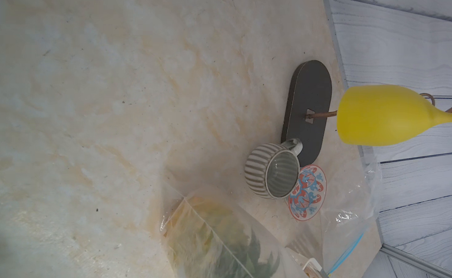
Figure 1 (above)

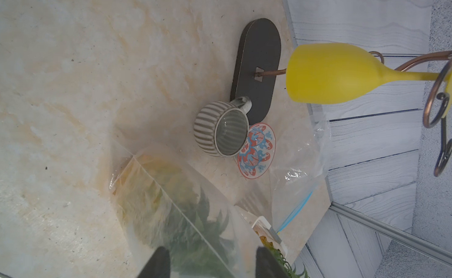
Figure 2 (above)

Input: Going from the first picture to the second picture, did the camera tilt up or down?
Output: down
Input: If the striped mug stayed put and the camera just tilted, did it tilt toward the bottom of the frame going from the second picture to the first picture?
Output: no
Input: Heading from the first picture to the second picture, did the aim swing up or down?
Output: down
